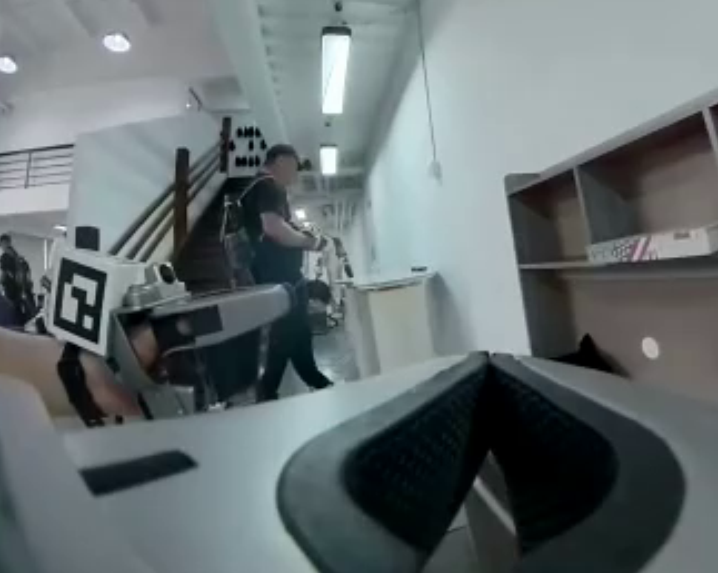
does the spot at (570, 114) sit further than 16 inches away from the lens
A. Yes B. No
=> A.
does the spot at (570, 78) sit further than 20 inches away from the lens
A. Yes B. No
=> A.
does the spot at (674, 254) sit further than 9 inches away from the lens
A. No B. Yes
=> B.
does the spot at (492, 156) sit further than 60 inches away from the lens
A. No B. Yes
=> A.
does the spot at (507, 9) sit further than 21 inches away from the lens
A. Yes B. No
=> A.
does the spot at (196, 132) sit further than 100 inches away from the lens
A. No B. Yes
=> B.
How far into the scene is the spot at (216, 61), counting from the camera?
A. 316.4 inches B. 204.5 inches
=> B.
